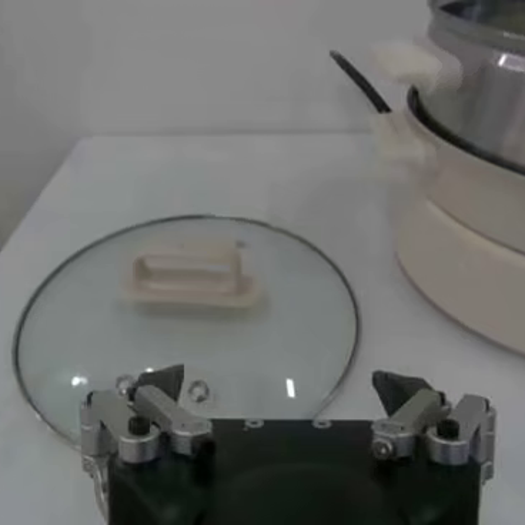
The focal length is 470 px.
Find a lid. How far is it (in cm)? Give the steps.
Location: (210, 294)
Endpoints: (16, 340), (355, 305)
Span in pixels = sqrt((355 - 16)**2 + (340 - 305)**2) = 341 px
Actual span ~ 28.2 cm
Depth = focal length * actual span / span in pixels = 470 * 28.2 / 341 = 38.9 cm
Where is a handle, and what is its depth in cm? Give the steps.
Location: (187, 273)
Endpoints: (192, 304), (195, 241)
Span in pixels = sqrt((195 - 192)**2 + (304 - 241)**2) = 63 px
Actual span ~ 5.1 cm
Depth = focal length * actual span / span in pixels = 470 * 5.1 / 63 = 38.0 cm
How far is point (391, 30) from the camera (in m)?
0.59
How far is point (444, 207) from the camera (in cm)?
34.8
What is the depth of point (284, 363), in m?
0.36
